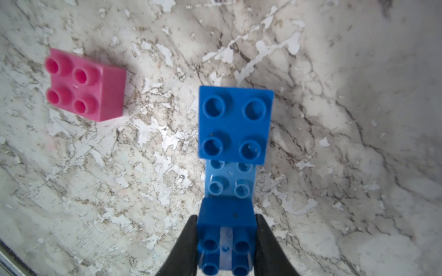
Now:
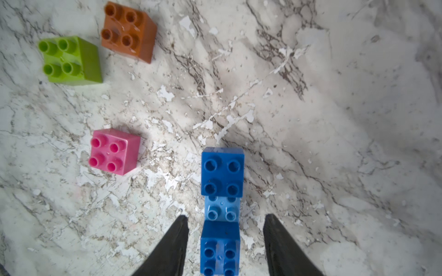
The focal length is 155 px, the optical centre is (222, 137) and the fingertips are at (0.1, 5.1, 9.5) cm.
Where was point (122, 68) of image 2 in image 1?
out of view
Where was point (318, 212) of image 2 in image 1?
[369, 195]
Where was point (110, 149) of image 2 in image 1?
[76, 78]
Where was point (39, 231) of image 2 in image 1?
[14, 186]
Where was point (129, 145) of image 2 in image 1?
[106, 76]
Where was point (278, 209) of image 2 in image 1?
[313, 186]
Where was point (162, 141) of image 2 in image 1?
[157, 79]
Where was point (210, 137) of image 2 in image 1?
[228, 76]
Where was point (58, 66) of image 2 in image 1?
out of view
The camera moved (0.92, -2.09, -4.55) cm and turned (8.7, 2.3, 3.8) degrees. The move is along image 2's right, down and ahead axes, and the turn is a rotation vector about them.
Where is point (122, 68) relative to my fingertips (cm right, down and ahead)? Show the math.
In image 1: out of view, so can't triangulate
Estimated depth ≈ 14.3 cm
Right of the camera ≈ -9.2 cm
Down from the camera ≈ -6.0 cm
From the fingertips = (right, down, depth) - fingertips = (-9.2, -6.0, 14.3) - (0.1, 5.1, 9.5) = (-9.3, -11.1, 4.8) cm
Would closing now pinch that exact spot? no
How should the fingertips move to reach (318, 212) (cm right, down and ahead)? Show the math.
In image 1: (369, 195)
Lens distortion: small
Corrected for the turn = (369, 195) rotated by (-8.7, -2.3, -3.8) degrees = (371, 210)
Parallax in x = 371 - 318 = 53 px
Pixels from centre = 371 - 222 = 149 px
Depth = (focal length * move right - pixels from centre * move ahead) / parallax = (155 * 0.92 - 149 * (-4.55)) / 53 = (142.6 - (-677.95)) / 53 = 820.55 / 53 = 15.5 cm
Right of the camera ≈ 9.6 cm
Down from the camera ≈ 7.0 cm
From the fingertips = (right, down, depth) - fingertips = (9.6, 7.0, 15.5) - (0.1, 5.1, 9.5) = (9.5, 1.9, 6.0) cm
Would closing now pinch that exact spot? no
